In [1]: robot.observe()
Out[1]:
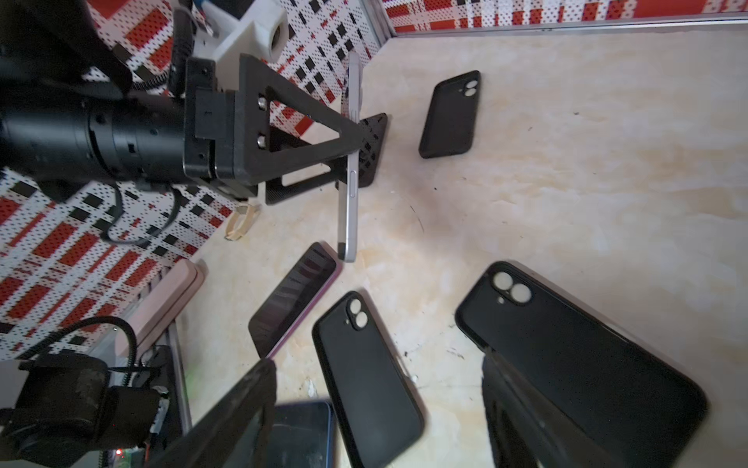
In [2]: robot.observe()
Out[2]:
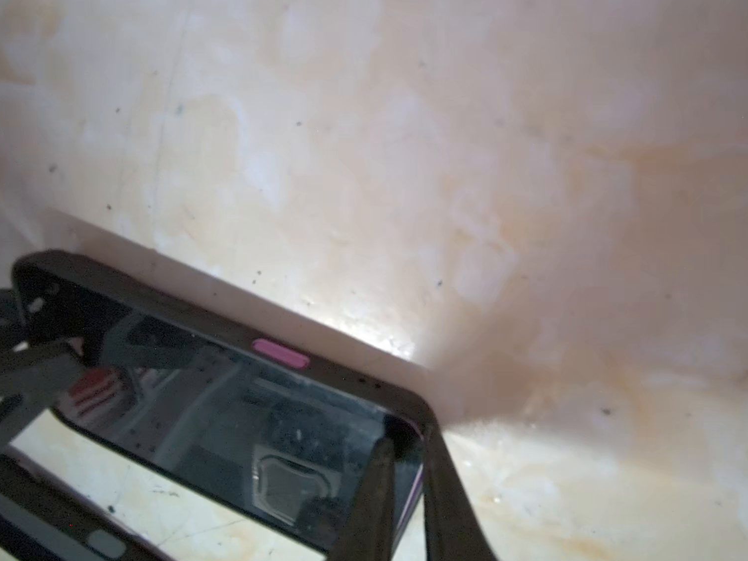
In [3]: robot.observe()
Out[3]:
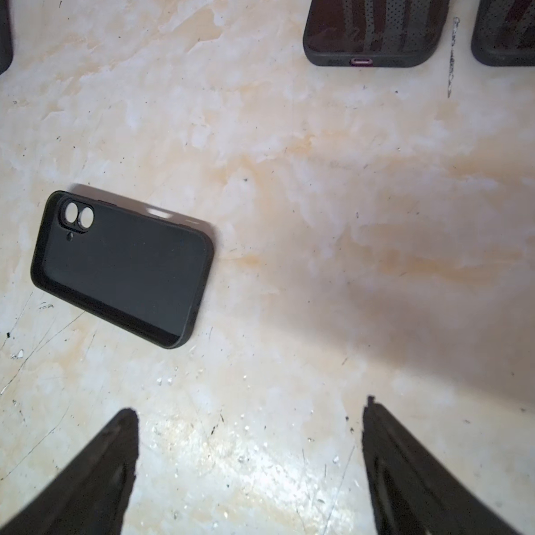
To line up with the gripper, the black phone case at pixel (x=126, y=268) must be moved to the right in this image.
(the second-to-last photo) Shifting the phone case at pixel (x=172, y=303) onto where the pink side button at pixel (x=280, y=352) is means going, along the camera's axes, 3.8 cm to the right, 1.4 cm down and 0.6 cm back.
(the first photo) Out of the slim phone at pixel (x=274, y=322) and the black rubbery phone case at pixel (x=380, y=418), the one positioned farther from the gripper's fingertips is the slim phone.
